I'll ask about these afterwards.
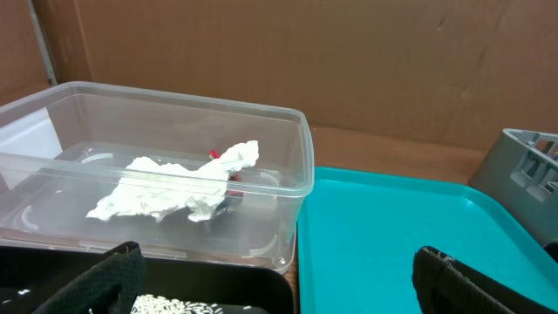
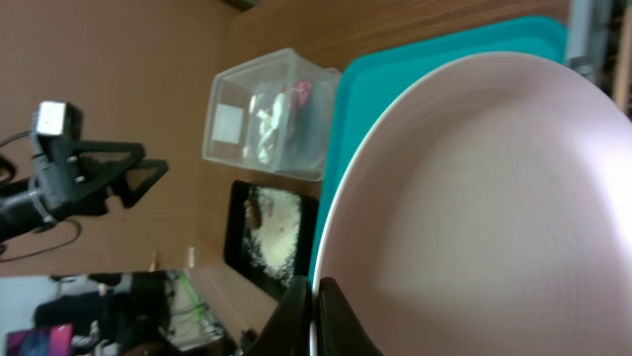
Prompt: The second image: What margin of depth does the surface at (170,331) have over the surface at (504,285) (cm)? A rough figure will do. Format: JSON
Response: {"value_cm": 312}

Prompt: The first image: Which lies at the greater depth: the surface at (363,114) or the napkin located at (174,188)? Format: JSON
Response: {"value": "surface at (363,114)"}

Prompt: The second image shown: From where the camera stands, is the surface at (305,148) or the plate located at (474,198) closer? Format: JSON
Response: {"value": "plate located at (474,198)"}

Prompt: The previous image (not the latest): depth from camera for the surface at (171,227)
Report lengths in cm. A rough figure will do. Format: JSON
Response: {"value_cm": 27}

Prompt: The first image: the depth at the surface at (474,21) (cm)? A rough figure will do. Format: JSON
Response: {"value_cm": 50}

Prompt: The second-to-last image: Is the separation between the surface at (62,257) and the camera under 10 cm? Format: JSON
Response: {"value": false}

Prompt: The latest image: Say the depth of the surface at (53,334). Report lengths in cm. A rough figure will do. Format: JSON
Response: {"value_cm": 254}

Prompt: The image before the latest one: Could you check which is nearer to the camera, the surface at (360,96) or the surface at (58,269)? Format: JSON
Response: {"value": "surface at (58,269)"}

